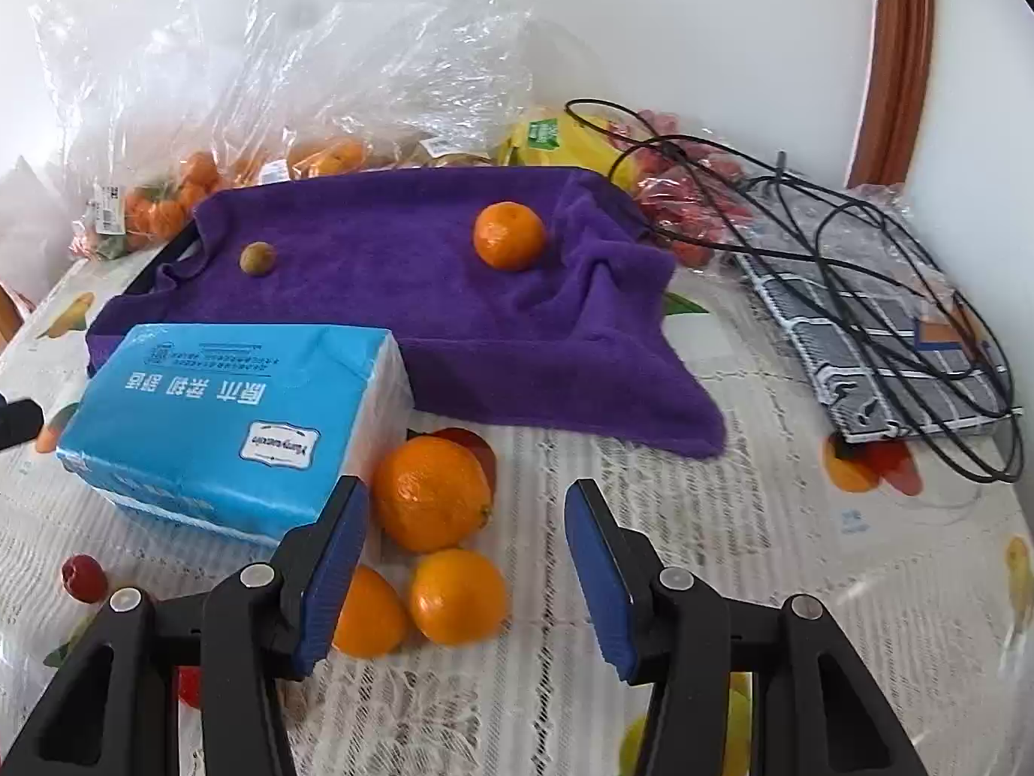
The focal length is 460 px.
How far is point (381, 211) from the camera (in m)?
0.362
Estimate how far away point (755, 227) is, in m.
0.265
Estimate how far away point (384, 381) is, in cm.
17.4
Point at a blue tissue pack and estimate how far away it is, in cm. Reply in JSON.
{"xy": [233, 418], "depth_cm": 15.1}
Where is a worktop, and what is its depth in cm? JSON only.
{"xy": [796, 581], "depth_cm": 14.3}
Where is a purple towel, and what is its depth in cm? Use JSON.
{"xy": [428, 311], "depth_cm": 26.8}
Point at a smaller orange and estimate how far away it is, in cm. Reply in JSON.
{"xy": [509, 235], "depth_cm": 26.8}
